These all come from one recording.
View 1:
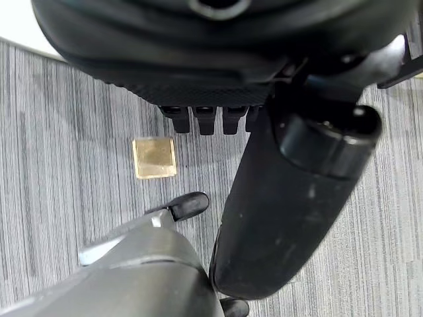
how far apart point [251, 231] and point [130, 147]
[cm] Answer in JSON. {"answer_cm": 59.2}
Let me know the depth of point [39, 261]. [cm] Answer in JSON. {"answer_cm": 55.3}
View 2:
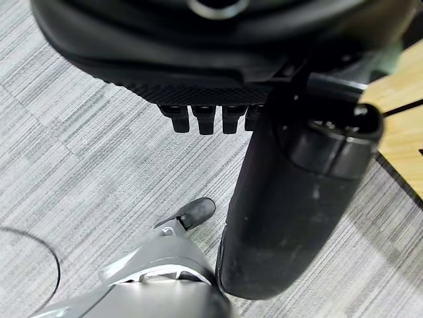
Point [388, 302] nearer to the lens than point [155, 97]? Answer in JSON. {"answer": false}
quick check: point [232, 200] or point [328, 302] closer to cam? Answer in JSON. {"answer": "point [232, 200]"}
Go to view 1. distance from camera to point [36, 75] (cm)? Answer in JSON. {"answer_cm": 55.6}
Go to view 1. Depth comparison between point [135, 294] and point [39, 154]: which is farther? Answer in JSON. {"answer": "point [39, 154]"}
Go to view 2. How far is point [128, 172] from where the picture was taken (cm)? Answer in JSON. {"answer_cm": 58.3}
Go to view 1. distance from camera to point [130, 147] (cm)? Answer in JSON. {"answer_cm": 58.3}
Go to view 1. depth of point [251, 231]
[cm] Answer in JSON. {"answer_cm": 6.6}
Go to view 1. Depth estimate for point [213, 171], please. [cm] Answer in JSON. {"answer_cm": 60.8}
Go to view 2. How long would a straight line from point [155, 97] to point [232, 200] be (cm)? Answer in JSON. {"answer_cm": 5.0}
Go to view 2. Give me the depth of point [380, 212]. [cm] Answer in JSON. {"answer_cm": 64.4}
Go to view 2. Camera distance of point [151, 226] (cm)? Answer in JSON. {"answer_cm": 57.5}
